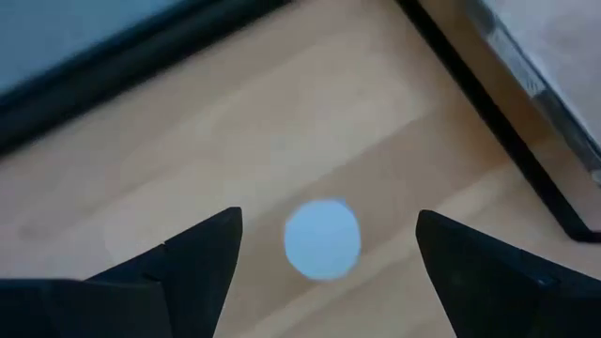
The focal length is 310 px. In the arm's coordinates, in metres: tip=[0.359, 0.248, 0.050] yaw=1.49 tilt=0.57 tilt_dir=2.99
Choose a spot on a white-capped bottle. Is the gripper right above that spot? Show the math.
White-capped bottle: pixel (322, 238)
Going straight down, the gripper lands at: (331, 224)
Gap right in the picture: about -0.005 m
Gap up in the picture: about -0.005 m
Picture right, in the arm's axes = (cos(yaw), sin(yaw)) = (cos(1.49), sin(1.49)) = (0.081, 0.997)
Picture up, in the arm's axes = (-sin(yaw), cos(yaw)) = (-0.997, 0.081)
Move = gap right * picture right + gap up * picture up = -0.005 * (0.081, 0.997) + (-0.005) * (-0.997, 0.081) = (0.005, -0.005) m
Goal = tip + move = (0.359, 0.248) + (0.005, -0.005) = (0.364, 0.243) m
Length of the move = sqrt(0.005^2 + (-0.005)^2) = 0.007 m
Lined up (within 0.02 m)? 0.007 < 0.02, so yes
